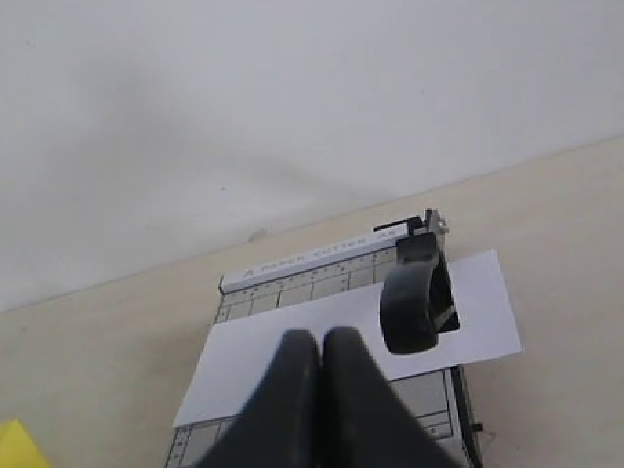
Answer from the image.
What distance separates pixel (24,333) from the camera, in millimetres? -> 726 millimetres
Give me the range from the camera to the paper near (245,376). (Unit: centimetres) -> 45.5 centimetres
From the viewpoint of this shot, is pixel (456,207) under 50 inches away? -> Yes
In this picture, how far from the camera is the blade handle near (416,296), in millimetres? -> 232 millimetres
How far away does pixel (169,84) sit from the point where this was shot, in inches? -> 25.1 inches
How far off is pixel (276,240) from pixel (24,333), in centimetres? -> 28.2 centimetres
